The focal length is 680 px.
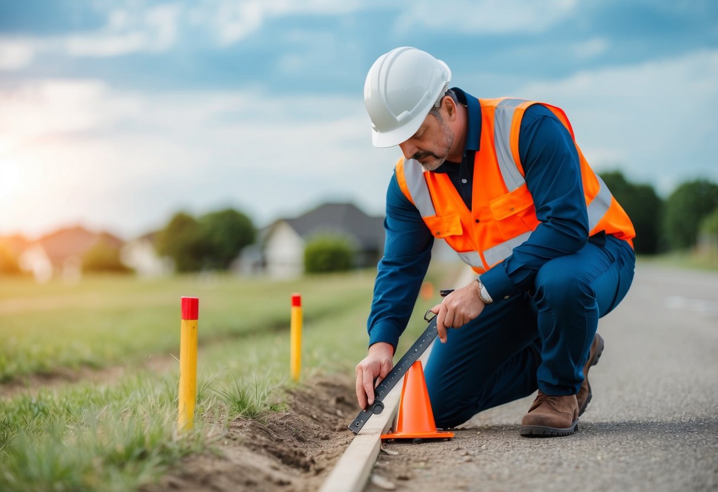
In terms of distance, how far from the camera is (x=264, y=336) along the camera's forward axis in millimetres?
11078

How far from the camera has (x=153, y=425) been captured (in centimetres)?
281

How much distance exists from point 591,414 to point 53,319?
1298cm

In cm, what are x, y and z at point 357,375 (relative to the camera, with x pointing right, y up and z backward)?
(-1, -67, -354)

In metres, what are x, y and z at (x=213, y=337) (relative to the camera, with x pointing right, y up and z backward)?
(-2.45, -1.56, -11.58)

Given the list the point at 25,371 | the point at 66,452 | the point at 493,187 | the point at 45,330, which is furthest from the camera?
the point at 45,330

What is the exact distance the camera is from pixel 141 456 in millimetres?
2566

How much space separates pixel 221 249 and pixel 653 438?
72740 mm

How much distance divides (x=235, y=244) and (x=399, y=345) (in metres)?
69.0

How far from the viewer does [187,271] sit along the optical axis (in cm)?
7138

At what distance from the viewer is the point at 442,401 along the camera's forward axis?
4.16 metres

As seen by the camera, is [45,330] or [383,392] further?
[45,330]

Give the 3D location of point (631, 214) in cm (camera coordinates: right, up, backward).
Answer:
(2943, 336, -7400)

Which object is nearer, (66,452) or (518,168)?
(66,452)

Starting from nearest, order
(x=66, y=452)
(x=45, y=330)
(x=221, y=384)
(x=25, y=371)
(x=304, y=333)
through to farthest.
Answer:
(x=66, y=452) < (x=221, y=384) < (x=25, y=371) < (x=304, y=333) < (x=45, y=330)

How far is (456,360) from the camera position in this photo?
420 centimetres

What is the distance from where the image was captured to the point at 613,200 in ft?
12.7

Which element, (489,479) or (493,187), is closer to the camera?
(489,479)

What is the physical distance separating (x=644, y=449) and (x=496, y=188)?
146cm

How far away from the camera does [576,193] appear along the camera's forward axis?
3398mm

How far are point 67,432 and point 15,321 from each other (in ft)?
38.7

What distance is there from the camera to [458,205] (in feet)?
12.3

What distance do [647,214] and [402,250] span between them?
77125mm
